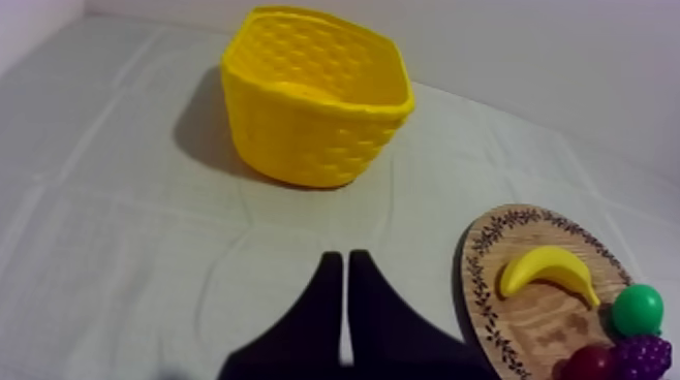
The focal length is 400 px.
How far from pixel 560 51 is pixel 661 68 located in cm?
30.3

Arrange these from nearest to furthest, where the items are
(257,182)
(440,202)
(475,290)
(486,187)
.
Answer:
(475,290) < (257,182) < (440,202) < (486,187)

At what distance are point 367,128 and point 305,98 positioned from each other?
6.5cm

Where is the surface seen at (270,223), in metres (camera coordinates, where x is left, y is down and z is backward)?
(0.065, 0.031, -0.368)

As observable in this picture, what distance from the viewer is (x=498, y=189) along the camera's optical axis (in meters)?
0.54

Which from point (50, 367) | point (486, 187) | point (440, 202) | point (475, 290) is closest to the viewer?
point (50, 367)

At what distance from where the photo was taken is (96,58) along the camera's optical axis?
0.49 m

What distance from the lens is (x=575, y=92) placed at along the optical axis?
2.319 feet

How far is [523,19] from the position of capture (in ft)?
2.02

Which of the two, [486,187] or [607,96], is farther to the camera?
[607,96]

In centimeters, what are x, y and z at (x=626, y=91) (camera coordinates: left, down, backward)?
(-63.6, -22.0, -69.9)

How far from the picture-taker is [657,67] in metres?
0.65

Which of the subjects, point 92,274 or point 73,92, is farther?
point 73,92

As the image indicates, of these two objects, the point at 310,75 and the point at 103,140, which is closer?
the point at 103,140

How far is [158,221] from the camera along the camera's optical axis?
330 mm

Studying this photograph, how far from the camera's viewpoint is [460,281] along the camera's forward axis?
383 millimetres

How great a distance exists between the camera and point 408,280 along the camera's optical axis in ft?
1.20

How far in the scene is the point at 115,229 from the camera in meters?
0.31

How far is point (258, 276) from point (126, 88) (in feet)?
1.07

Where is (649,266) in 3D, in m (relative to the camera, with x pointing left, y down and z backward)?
(-0.522, 0.129, -0.515)

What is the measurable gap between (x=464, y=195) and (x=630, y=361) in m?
0.29

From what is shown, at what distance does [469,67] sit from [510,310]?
473 millimetres

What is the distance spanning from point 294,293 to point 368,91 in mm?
290
